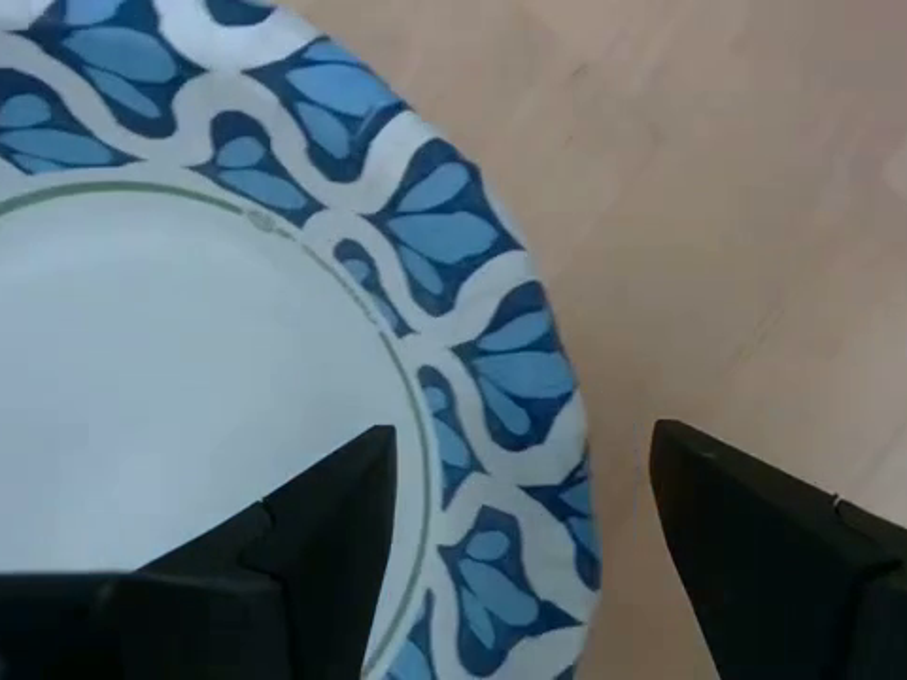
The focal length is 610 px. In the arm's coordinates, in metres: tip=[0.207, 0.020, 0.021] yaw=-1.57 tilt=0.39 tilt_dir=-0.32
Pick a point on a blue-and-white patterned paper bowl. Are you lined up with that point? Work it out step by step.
Blue-and-white patterned paper bowl: at (21, 95)
Where the gripper would land: (513, 452)
Offset right in the image ≈ -0.087 m
Offset up in the image ≈ 0.064 m
Image right, in the arm's axes = (cos(yaw), sin(yaw)) = (cos(-1.57), sin(-1.57)) = (0.001, -1.000)
Image up, in the arm's axes = (-sin(yaw), cos(yaw)) = (1.000, 0.001)
Move = offset right × image right + offset up × image up = -0.087 × (0.001, -1.000) + 0.064 × (1.000, 0.001) = (0.064, 0.087) m
Target = tip + move = (0.207, 0.020) + (0.064, 0.087) = (0.271, 0.107) m
Length of the move = √(0.064² + 0.087²) = 0.108 m
Lined up (within 0.02 m)? 0.108 ≥ 0.02, so no
